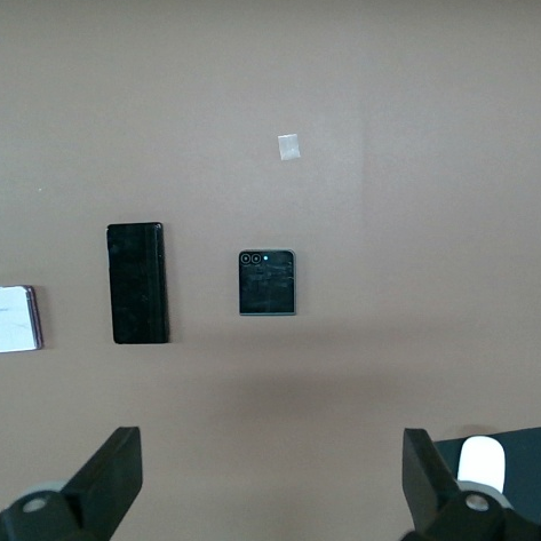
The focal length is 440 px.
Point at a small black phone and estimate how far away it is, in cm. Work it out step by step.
Location: (135, 246)
Opposite edges: (134, 223), (141, 343)
Apparent span = √((141 - 134)² + (343 - 223)²) = 120 px
Physical span ≈ 15.7 cm
Distance from the camera = focal length · physical span / apparent span = 440 · 15.7 / 120 = 57.6 cm
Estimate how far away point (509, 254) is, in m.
0.560
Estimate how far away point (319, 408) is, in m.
0.589
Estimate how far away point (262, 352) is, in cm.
58.4
